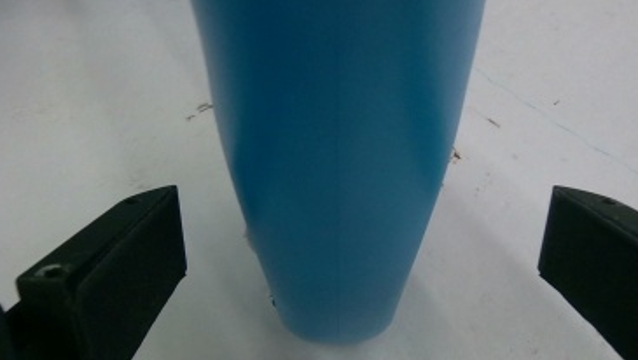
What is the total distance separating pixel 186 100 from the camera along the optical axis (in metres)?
0.210

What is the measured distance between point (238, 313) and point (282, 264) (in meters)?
0.057

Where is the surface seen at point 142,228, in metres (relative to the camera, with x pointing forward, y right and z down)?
(0.076, -0.035, 0.010)

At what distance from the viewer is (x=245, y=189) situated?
0.274 feet

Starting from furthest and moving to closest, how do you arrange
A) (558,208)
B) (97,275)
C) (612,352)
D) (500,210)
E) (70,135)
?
(70,135)
(500,210)
(612,352)
(558,208)
(97,275)

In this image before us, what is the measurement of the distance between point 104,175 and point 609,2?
0.327m

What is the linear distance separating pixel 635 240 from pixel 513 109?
0.143 meters

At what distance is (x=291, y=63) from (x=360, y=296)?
6.8 cm

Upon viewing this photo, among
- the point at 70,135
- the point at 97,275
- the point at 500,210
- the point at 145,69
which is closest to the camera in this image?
the point at 97,275

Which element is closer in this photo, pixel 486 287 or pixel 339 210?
pixel 339 210

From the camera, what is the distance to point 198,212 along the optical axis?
16.7 centimetres

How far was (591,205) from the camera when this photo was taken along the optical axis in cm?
7.8

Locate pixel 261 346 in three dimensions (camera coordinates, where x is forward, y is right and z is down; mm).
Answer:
(134, -20, 59)

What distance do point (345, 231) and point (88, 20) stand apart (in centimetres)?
27.4

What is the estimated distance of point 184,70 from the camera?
22.5 cm

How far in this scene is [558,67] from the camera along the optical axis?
21.3 cm

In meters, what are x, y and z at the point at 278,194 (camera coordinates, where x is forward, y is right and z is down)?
(0.078, -0.008, 0.003)

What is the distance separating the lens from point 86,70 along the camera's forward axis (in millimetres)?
230

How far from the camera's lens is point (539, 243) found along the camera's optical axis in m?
0.151

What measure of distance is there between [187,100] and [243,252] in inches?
3.97

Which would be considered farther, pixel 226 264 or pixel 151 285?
pixel 226 264

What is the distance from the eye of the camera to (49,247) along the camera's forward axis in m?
0.161

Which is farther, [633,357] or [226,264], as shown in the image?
[226,264]
